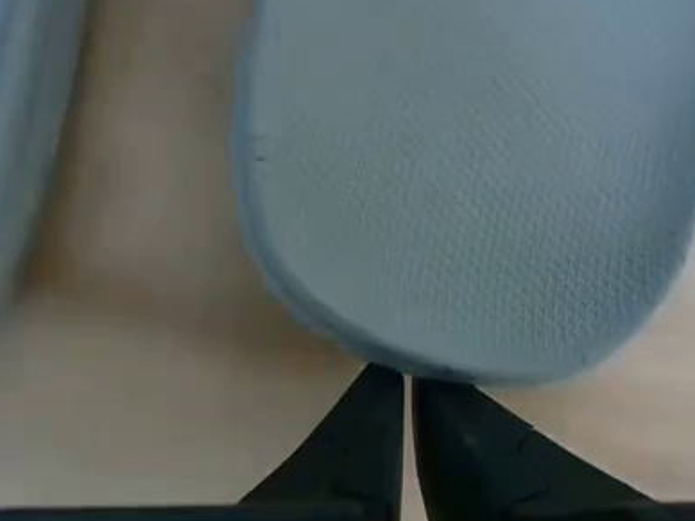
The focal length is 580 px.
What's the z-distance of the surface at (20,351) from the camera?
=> about 11.4 cm
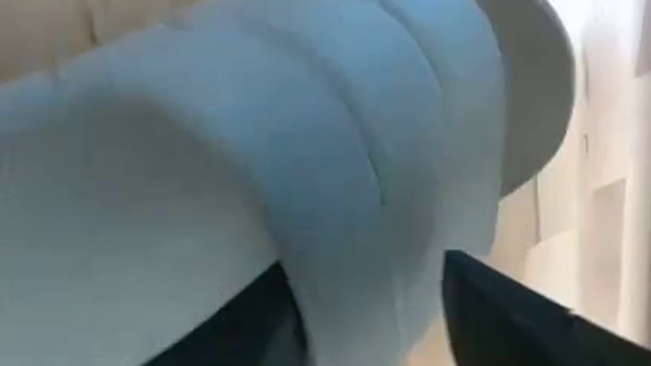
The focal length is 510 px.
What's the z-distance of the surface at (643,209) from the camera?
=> about 28.8 cm
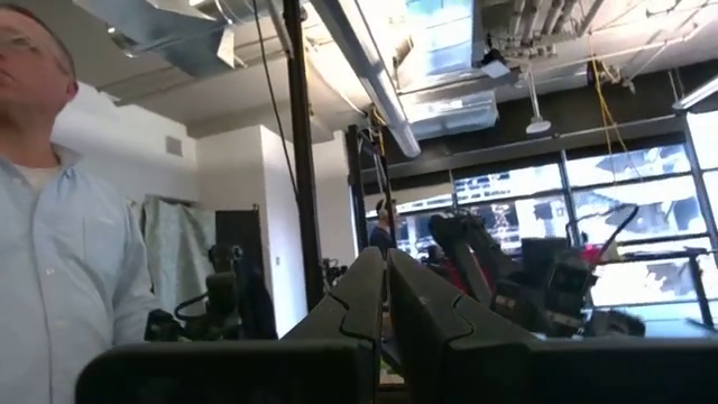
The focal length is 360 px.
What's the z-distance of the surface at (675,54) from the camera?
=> about 374.7 cm
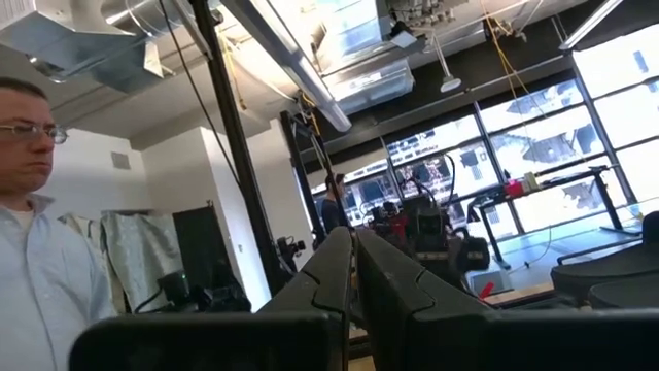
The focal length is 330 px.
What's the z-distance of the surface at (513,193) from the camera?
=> about 441.2 cm
